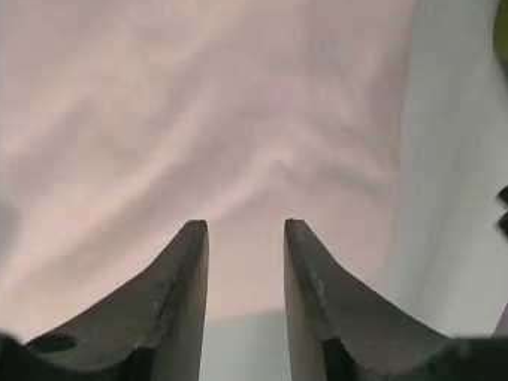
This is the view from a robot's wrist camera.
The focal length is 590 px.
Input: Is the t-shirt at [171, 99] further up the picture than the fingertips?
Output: Yes.
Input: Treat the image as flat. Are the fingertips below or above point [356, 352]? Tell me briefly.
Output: In the image, the fingertips are above point [356, 352].
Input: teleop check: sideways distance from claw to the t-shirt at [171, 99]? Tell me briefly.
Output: Something like 33mm left.
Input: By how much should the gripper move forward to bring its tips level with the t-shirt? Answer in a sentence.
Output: The t-shirt is 108mm ahead.
